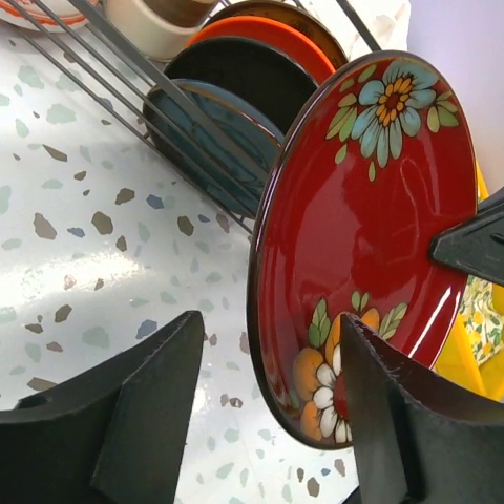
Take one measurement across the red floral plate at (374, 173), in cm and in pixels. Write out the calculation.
Physical size ~ 14.8 cm
Edge pixels: (332, 447), (388, 51)
Size in the image = sqrt((388 - 332)**2 + (447 - 51)**2) = 400 px
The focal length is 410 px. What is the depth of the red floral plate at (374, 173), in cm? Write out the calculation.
Distance from the camera = focal length * physical size / size in the image = 410 * 14.8 / 400 = 15.2 cm
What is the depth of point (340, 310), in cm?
16.9
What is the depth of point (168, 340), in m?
0.112
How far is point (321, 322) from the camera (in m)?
0.160
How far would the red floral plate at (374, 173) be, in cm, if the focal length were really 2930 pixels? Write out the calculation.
Distance from the camera = focal length * physical size / size in the image = 2930 * 14.8 / 400 = 108.4 cm
